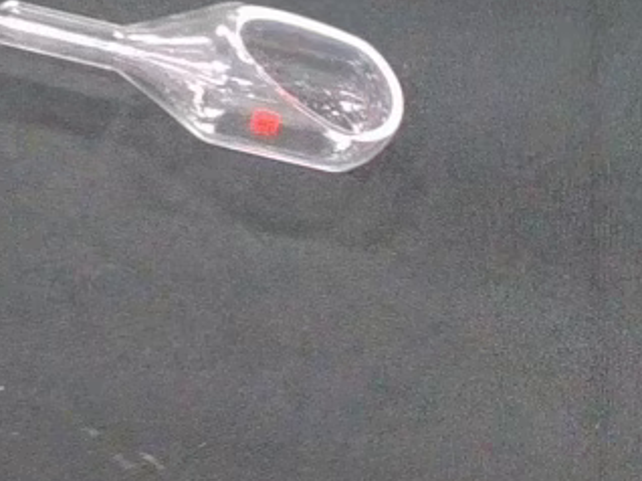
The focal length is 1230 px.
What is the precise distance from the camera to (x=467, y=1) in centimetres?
35.9

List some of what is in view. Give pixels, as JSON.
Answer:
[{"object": "small glass scoop", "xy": [217, 85]}]

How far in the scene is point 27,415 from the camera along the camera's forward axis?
26.1 centimetres

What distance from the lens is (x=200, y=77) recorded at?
12.26 inches

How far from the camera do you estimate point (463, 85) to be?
339 millimetres

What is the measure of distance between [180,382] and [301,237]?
0.166 ft

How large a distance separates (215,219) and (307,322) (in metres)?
0.04

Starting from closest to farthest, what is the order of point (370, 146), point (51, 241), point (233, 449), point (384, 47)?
point (233, 449)
point (51, 241)
point (370, 146)
point (384, 47)

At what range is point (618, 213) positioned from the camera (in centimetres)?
32.3

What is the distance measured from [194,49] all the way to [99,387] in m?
0.09

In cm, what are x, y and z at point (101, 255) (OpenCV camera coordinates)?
(-5.1, 0.4, 28.7)

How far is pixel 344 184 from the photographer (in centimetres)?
31.2

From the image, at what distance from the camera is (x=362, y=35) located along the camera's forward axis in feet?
1.13

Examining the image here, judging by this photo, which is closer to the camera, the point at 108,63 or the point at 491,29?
the point at 108,63

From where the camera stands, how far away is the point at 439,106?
333mm

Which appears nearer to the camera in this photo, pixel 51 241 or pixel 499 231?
pixel 51 241

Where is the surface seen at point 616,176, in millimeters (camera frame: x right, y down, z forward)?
(77, -17, 330)
